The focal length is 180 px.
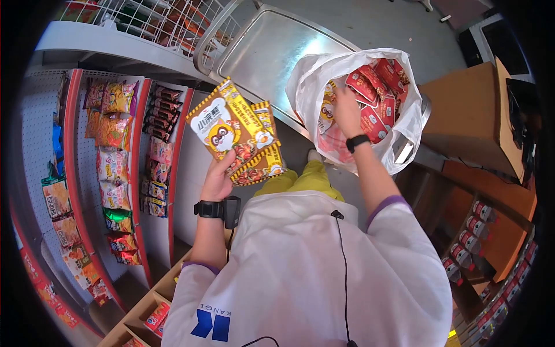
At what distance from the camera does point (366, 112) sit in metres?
0.499

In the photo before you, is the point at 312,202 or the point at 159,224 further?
the point at 159,224

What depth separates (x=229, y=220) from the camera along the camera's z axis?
13.94 inches

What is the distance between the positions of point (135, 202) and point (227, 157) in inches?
24.70

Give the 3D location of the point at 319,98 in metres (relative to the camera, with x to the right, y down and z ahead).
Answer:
(0.091, -0.155, 0.357)

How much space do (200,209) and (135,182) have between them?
0.511 meters

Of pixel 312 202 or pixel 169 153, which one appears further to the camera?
pixel 169 153

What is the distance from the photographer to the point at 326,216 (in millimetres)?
290

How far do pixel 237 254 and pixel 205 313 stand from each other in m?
0.174

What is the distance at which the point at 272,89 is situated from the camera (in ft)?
3.718

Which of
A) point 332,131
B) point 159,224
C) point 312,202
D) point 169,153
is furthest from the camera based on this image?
point 159,224

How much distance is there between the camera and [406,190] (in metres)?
1.012

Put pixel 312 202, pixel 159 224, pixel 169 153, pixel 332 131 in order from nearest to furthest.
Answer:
pixel 312 202, pixel 332 131, pixel 169 153, pixel 159 224

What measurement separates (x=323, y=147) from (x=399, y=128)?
0.733 ft

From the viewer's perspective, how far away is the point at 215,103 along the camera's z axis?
1.029ft

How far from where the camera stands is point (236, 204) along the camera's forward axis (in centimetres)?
35.2

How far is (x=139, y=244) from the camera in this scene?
66.6cm

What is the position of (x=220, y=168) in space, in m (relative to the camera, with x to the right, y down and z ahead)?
(-0.111, -0.003, 0.328)

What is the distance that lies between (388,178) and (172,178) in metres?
0.989

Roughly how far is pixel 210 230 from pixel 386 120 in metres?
0.583

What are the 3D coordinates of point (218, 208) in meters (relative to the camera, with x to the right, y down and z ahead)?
(-0.127, 0.081, 0.358)

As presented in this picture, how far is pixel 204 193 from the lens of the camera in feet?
1.124
